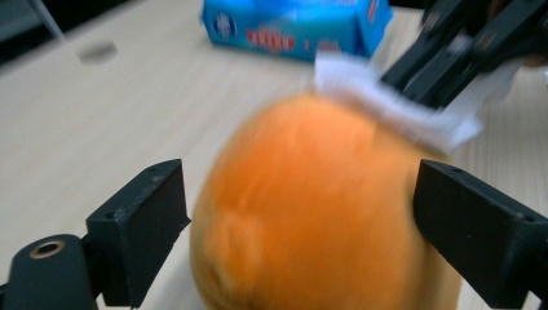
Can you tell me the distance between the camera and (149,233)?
6.8cm

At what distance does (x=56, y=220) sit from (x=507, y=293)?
0.856ft

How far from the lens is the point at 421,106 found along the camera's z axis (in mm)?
131

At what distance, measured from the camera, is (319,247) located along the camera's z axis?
0.266 feet

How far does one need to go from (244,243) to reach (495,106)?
0.944 feet

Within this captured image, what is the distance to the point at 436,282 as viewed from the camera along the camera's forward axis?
0.284 ft

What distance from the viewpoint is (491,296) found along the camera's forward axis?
2.47 inches

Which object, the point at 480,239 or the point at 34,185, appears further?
the point at 34,185

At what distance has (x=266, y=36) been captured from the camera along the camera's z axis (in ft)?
1.047

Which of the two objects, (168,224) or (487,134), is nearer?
(168,224)

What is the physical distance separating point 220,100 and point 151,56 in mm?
145

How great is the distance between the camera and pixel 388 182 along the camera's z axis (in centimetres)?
8.9

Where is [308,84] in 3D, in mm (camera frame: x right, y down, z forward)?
(36, -75, 299)

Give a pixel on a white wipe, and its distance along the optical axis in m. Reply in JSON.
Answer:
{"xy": [388, 110], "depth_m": 0.127}

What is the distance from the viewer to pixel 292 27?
0.298 meters

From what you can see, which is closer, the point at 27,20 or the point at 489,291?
the point at 489,291

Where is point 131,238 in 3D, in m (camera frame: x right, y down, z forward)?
(-0.031, 0.018, 0.061)

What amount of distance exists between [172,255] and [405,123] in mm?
160
